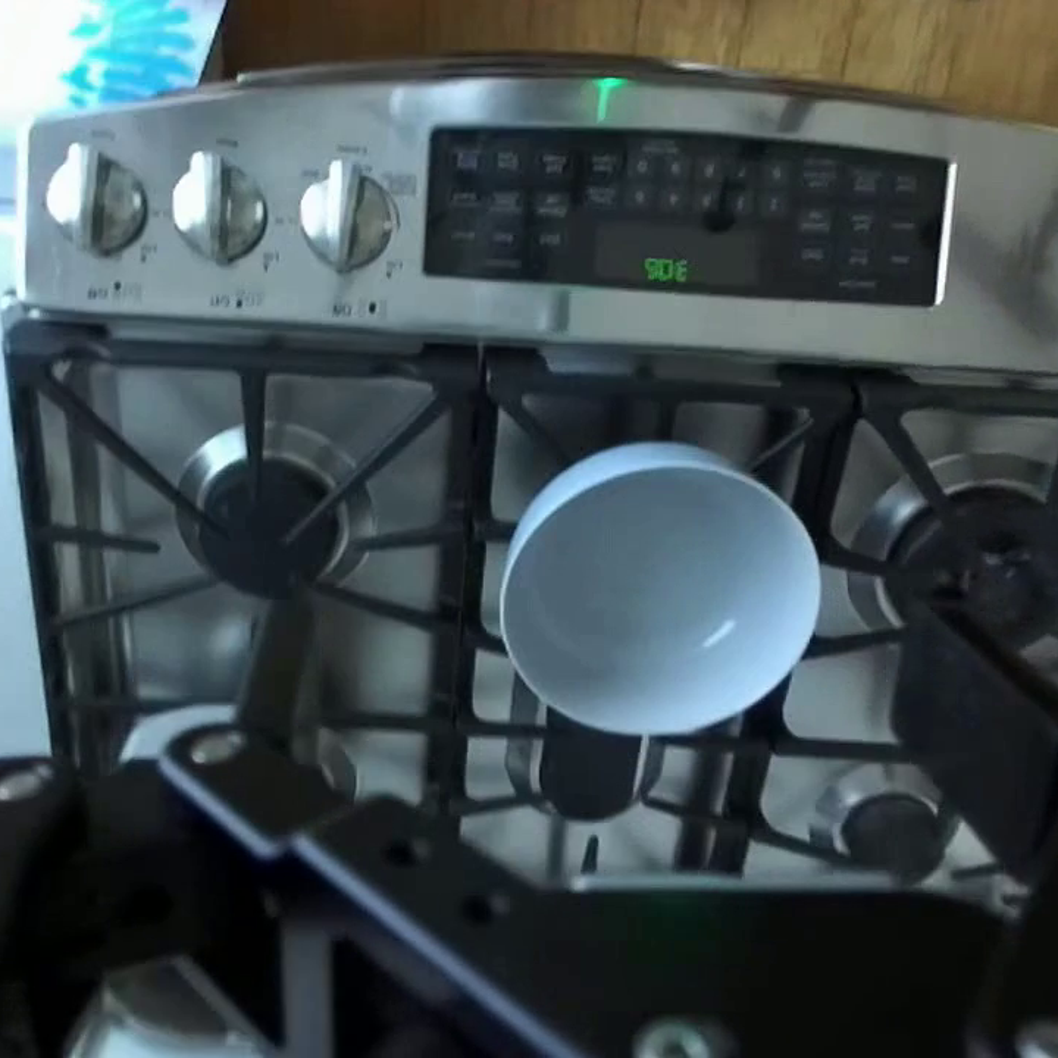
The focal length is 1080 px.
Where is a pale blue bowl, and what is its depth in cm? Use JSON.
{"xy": [661, 595], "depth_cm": 60.8}
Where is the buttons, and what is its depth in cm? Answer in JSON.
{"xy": [819, 221], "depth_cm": 57.8}
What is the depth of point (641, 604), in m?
0.612
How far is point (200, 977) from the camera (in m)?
0.115
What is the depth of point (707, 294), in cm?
58.8
